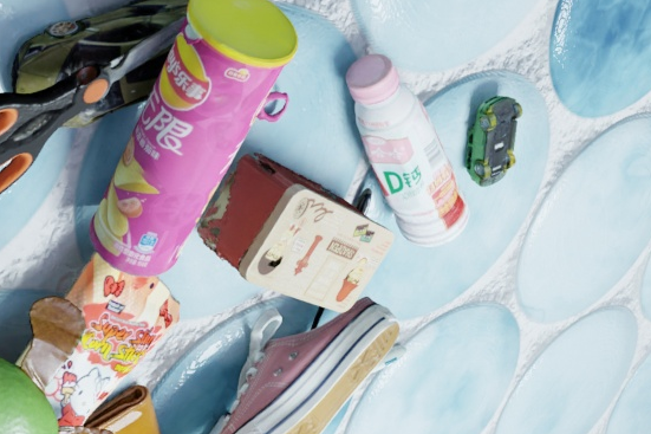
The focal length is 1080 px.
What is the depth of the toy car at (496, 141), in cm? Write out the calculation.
Endpoints: (497, 96), (487, 186)
Actual size ≈ 8.5 cm
Size in the image = √((497 − 487)² + (186 − 96)²) = 91 px
Depth = focal length × actual size ÷ size in the image = 1080 × 8.5 ÷ 91 = 100.9 cm
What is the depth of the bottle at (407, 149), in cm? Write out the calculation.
Endpoints: (363, 56), (444, 243)
Actual size ≈ 17.4 cm
Size in the image = √((444 − 363)² + (243 − 56)²) = 204 px
Depth = focal length × actual size ÷ size in the image = 1080 × 17.4 ÷ 204 = 92.1 cm
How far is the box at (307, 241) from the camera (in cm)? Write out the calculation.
Endpoints: (215, 193), (367, 285)
Actual size ≈ 14.5 cm
Size in the image = √((367 − 215)² + (285 − 193)²) = 178 px
Depth = focal length × actual size ÷ size in the image = 1080 × 14.5 ÷ 178 = 88.0 cm
